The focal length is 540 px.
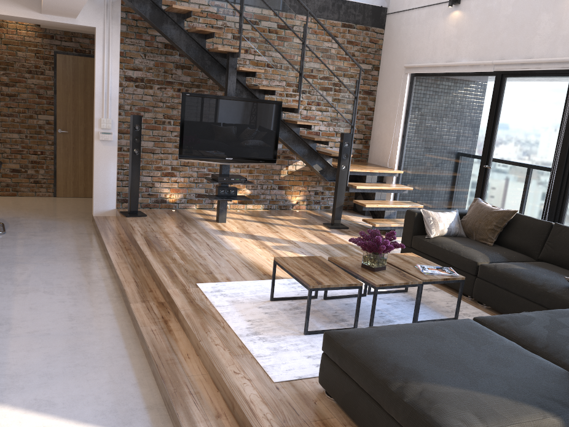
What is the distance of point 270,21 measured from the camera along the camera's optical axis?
20.4 ft

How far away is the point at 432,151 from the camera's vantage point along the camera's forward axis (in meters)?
7.06

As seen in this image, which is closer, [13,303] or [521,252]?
[13,303]

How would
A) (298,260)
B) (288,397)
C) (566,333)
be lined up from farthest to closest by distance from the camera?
(298,260) → (566,333) → (288,397)

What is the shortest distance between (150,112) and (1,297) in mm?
3264

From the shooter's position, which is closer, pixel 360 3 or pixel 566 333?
pixel 566 333

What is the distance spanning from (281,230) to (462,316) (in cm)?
283

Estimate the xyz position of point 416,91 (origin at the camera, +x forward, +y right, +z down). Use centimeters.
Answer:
(736, 177, -163)

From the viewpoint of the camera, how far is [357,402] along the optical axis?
2.56 m

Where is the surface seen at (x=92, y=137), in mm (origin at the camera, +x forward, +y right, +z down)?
(8279, -2917, -1146)

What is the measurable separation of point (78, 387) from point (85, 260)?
8.19ft

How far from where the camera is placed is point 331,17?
297 inches

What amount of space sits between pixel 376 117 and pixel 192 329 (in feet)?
17.8

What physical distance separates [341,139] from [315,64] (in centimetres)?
96

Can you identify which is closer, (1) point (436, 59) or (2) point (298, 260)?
(2) point (298, 260)

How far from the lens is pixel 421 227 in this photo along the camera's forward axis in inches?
212

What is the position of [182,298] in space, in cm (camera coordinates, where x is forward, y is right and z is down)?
(406, -76, 64)

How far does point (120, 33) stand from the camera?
6511 mm

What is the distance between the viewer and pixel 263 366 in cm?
312

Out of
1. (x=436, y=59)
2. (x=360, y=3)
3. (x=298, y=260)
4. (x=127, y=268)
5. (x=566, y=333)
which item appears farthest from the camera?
(x=360, y=3)

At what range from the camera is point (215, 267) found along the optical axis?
16.1ft

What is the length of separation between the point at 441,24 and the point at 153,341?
5355mm

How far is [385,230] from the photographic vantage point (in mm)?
7091
